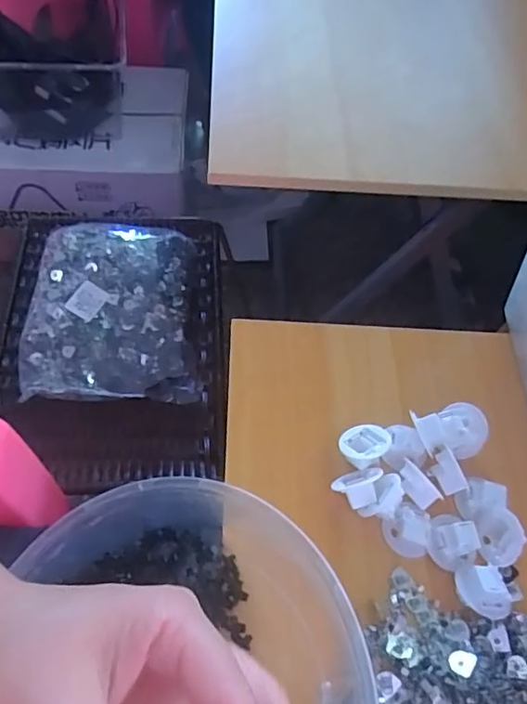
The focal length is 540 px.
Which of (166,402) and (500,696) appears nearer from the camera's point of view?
(500,696)

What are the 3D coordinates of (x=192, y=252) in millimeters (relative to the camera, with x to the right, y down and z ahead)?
(-87, -122, 660)

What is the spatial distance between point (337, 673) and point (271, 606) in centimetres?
4.7

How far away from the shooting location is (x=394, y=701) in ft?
0.922

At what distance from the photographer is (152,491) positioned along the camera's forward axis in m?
0.314

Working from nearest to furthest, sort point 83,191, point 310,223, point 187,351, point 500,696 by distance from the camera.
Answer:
point 500,696 → point 187,351 → point 83,191 → point 310,223

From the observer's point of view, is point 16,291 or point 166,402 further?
point 16,291

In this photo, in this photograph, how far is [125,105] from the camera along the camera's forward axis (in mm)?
1019

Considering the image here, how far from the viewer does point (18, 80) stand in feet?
2.892

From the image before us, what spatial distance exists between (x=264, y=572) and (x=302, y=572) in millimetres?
22

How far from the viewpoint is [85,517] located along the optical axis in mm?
318

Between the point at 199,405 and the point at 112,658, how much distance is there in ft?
1.283

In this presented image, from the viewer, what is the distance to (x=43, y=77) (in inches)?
34.72

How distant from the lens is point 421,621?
12.20 inches

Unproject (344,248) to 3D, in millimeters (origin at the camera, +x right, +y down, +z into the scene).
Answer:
(180, -230, 1197)

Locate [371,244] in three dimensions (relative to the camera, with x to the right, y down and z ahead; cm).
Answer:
(23.8, -23.6, 118.9)

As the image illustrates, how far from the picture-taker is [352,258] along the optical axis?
120.1 centimetres

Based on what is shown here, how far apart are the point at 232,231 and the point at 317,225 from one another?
0.187 metres

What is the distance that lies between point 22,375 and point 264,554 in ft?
1.126

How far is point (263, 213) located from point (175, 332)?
64.4 cm

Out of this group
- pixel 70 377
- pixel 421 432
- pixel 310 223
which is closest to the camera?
pixel 421 432

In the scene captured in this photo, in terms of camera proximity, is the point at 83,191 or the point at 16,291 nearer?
the point at 16,291

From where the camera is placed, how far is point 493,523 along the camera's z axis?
1.104 ft
